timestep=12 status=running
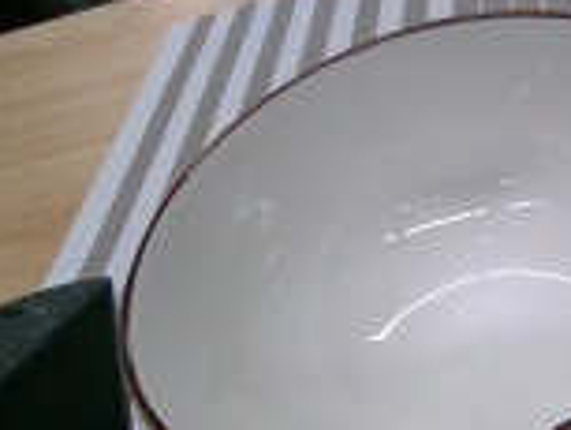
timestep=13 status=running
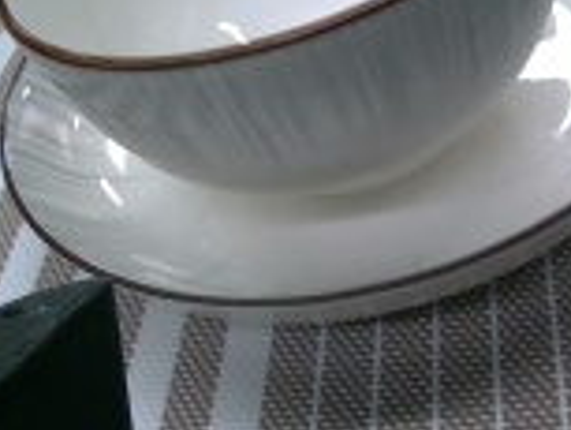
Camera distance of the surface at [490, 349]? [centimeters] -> 16.4 cm
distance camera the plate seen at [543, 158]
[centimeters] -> 18.7 cm
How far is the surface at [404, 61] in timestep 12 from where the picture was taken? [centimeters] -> 18.7 cm
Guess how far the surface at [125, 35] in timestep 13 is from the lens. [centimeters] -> 20.3 cm
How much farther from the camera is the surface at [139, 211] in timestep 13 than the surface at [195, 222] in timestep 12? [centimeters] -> 3.5 cm
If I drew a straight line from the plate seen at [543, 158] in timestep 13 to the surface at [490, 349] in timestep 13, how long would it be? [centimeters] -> 5.1 cm
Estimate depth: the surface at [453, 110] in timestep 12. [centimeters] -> 18.7 cm
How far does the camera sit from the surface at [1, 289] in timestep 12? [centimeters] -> 32.4 cm
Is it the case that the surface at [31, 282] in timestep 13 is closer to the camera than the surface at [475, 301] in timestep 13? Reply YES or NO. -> NO
